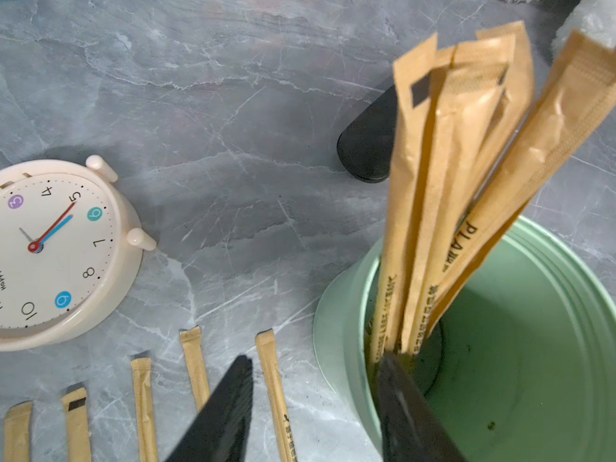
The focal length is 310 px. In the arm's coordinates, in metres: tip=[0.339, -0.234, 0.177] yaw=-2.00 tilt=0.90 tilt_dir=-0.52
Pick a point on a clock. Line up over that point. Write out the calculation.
Clock: pixel (36, 247)
Going straight down, the gripper lands at: (298, 352)
Error right in the picture ≈ -0.190 m
Error up in the picture ≈ 0.064 m
Picture right, in the arm's axes = (cos(yaw), sin(yaw)) = (cos(-2.00), sin(-2.00)) = (-0.416, -0.909)
Picture up, in the arm's axes = (-sin(yaw), cos(yaw)) = (0.909, -0.416)
Move = error right · picture right + error up · picture up = -0.190 · (-0.416, -0.909) + 0.064 · (0.909, -0.416) = (0.137, 0.146) m
Goal = tip + move = (0.339, -0.234) + (0.137, 0.146) = (0.476, -0.088) m
Length of the move = √(0.137² + 0.146²) = 0.200 m
Lined up to begin with (within 0.02 m)? 0.200 ≥ 0.02, so no
